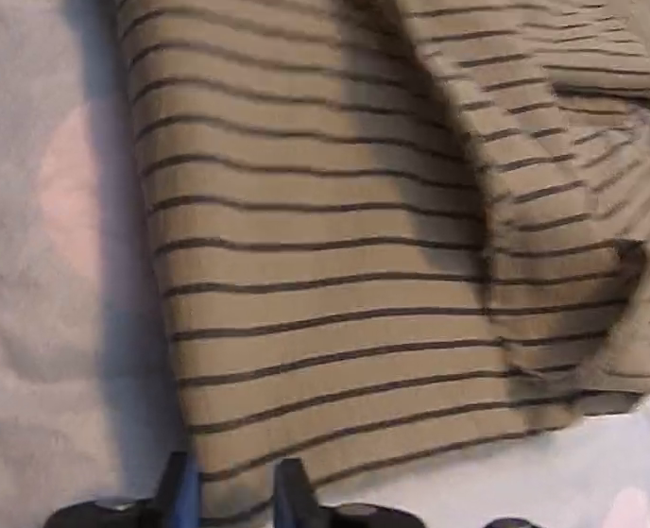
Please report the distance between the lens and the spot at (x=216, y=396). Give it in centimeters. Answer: 18.4 centimetres
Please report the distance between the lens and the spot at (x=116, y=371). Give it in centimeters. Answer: 19.8 centimetres
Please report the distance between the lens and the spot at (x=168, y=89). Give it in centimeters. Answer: 20.2 centimetres
